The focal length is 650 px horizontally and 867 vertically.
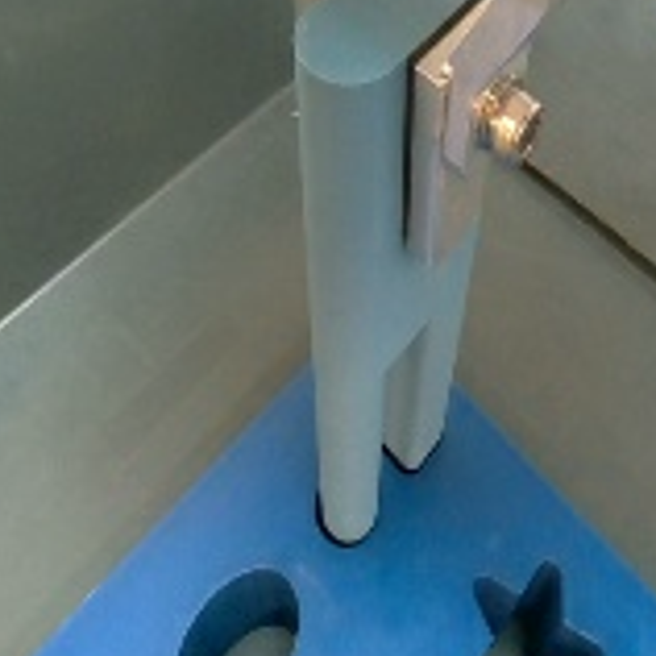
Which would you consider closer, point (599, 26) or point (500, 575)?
point (500, 575)

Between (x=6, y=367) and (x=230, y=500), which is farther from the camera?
(x=6, y=367)

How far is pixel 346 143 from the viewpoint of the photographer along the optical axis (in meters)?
0.12

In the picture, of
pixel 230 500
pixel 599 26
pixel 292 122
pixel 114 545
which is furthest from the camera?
pixel 292 122

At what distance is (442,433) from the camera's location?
9.66 inches

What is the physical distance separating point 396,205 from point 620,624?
0.15 m

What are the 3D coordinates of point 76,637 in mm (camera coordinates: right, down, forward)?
(-81, 75, 213)

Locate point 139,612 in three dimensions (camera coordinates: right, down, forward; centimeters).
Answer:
(-6.2, 7.0, 21.7)

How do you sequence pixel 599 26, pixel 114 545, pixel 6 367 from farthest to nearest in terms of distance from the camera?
pixel 599 26, pixel 6 367, pixel 114 545

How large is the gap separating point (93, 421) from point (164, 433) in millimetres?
33

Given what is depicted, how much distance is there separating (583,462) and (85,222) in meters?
0.27

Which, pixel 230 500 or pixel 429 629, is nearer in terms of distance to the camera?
pixel 429 629

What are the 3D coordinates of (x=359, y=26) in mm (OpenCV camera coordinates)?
(6, -40, 115)

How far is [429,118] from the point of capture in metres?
0.11

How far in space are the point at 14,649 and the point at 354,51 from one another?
0.771ft

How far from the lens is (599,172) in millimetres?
349

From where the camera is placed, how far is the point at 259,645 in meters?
0.25

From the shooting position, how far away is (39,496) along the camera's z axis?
0.945 feet

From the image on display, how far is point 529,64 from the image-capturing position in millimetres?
365

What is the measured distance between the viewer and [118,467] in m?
0.29

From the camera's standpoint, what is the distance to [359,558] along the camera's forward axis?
0.23 meters

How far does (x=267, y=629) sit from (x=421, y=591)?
0.226ft
